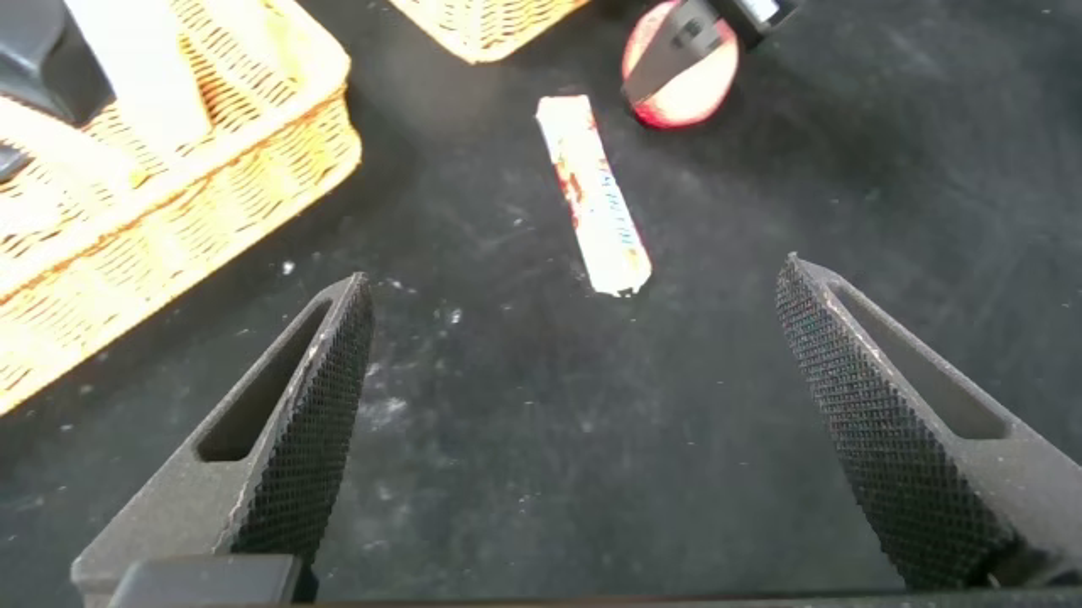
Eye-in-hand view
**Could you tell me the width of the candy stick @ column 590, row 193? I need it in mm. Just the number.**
31

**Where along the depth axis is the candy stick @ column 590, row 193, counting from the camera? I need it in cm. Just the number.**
30.7

